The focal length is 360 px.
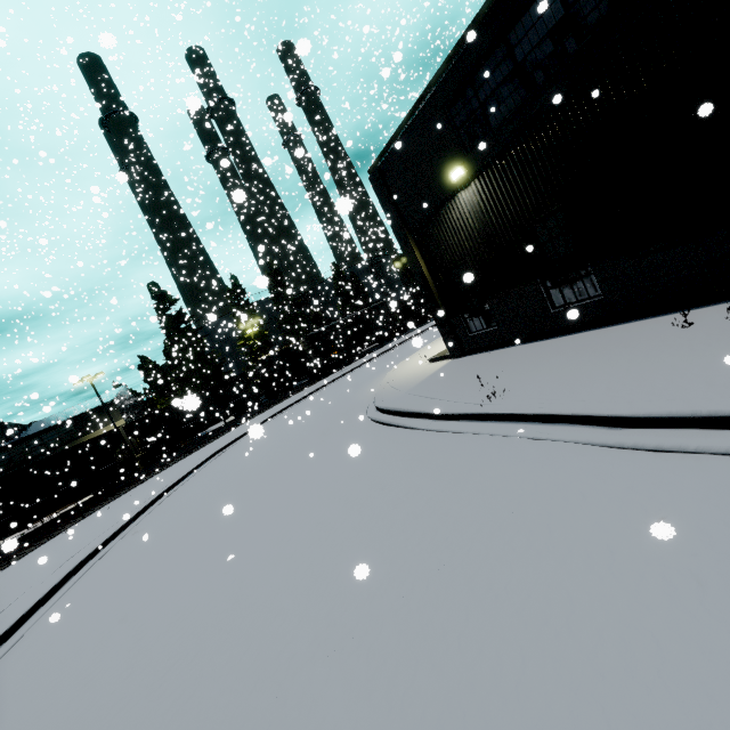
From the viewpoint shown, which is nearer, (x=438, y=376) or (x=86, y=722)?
(x=86, y=722)

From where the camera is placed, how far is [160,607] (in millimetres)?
6375

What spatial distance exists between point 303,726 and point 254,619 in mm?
1972

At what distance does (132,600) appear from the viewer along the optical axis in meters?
7.19

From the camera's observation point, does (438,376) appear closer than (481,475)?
No

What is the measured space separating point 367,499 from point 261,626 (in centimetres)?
261

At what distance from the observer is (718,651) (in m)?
2.28

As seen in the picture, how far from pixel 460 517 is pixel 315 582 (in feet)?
7.07

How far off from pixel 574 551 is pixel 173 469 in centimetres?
2438

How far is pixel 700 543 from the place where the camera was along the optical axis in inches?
118

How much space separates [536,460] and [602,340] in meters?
4.52

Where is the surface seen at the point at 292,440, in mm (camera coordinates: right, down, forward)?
(-3026, 3169, 15250)

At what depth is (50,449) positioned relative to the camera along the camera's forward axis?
35.4 m

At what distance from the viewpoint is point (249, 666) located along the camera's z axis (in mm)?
4031

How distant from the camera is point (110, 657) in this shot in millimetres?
5555

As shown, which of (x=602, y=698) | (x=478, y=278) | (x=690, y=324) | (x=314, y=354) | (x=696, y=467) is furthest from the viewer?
(x=314, y=354)

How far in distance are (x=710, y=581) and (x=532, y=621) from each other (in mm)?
1317

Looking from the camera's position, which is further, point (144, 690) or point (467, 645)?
point (144, 690)

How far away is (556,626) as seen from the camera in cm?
288

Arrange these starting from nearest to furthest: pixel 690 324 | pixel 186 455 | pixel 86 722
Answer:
pixel 86 722
pixel 690 324
pixel 186 455

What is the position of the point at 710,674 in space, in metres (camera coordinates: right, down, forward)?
(2.08, 1.87, 2.20)

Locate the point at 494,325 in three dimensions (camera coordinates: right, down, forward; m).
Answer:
(4.40, -1.34, 12.40)

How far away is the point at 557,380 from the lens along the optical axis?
720 centimetres
